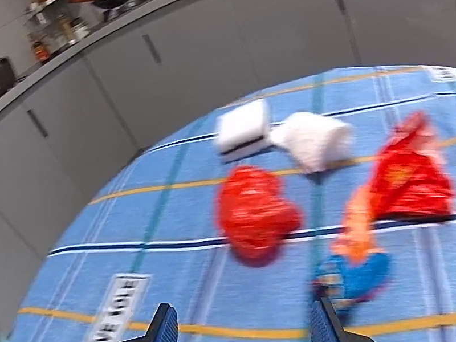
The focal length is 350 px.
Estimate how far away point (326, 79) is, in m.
0.41
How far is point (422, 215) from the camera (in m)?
0.21
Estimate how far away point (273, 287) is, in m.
0.23
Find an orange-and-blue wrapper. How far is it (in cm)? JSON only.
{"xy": [353, 258], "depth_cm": 18.9}
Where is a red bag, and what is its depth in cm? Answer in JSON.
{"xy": [257, 212], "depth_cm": 24.0}
